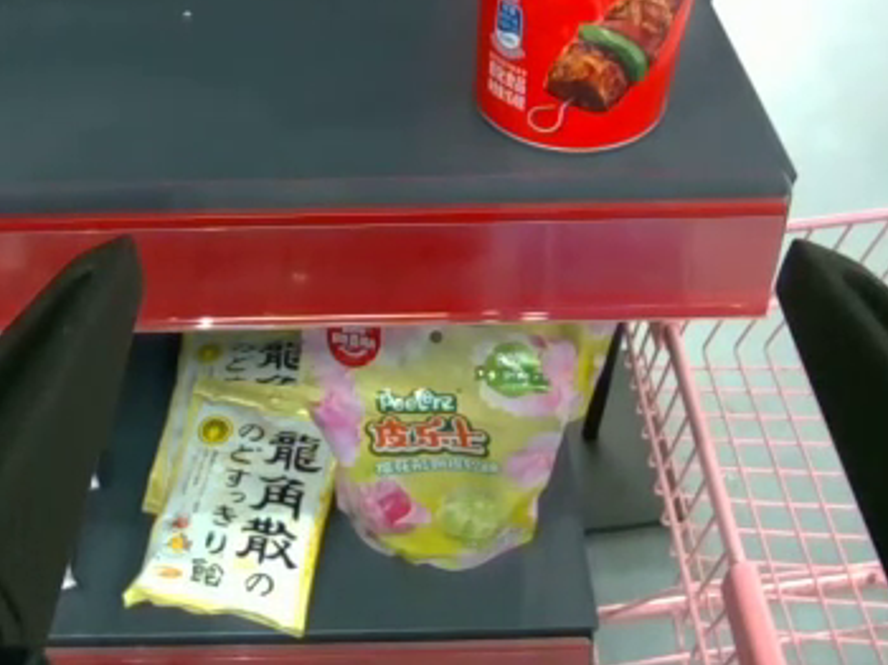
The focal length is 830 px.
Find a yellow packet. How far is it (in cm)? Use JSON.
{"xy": [234, 539], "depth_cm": 60.3}
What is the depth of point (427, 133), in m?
0.284
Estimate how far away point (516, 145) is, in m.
0.278
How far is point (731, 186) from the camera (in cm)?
26.7
